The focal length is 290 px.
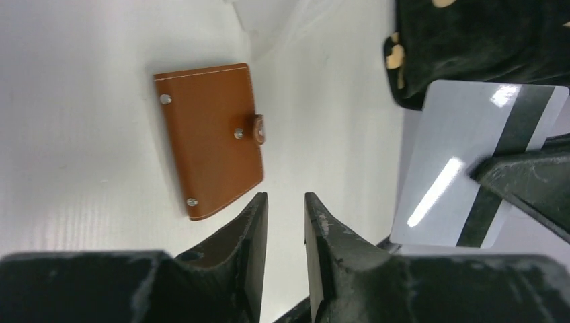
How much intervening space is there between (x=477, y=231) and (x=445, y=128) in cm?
6.0

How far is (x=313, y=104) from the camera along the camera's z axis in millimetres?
346

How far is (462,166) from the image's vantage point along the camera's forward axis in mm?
131

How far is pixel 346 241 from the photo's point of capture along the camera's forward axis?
3.29 inches

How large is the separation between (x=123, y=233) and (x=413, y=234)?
0.562 ft

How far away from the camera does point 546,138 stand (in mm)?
123

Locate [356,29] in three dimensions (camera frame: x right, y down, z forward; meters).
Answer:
(0.098, -0.193, 0.421)

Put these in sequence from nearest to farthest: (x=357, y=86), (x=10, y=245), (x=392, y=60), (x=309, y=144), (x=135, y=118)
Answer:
(x=10, y=245) < (x=135, y=118) < (x=309, y=144) < (x=357, y=86) < (x=392, y=60)

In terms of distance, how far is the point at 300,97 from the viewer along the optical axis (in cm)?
32.4

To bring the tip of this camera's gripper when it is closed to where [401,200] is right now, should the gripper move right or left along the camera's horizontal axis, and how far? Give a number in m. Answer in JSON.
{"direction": "right", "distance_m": 0.057}

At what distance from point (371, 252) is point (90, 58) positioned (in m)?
0.174

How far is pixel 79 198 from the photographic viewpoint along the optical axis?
16.0cm

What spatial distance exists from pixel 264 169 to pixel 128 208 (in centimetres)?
13.0

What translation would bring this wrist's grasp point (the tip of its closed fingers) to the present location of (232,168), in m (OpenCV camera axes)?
(-0.043, -0.014, 0.082)

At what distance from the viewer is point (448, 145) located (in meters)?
0.128

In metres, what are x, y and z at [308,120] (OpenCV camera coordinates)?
(0.022, -0.049, 0.340)

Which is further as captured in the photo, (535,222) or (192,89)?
(535,222)

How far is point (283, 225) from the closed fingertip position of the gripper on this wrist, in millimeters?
180

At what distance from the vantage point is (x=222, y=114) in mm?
217

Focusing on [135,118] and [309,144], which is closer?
[135,118]

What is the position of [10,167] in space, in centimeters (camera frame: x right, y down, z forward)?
(-13.2, 0.3, 13.6)

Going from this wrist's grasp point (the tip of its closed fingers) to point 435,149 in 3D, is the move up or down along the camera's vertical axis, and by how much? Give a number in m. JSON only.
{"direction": "up", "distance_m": 0.024}

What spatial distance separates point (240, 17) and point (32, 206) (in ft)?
0.627

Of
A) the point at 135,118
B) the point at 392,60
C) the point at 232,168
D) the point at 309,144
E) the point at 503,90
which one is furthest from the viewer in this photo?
the point at 392,60

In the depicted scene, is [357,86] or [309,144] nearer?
[309,144]

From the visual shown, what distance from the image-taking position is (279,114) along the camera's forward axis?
0.973 feet

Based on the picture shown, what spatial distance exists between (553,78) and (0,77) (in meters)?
0.641
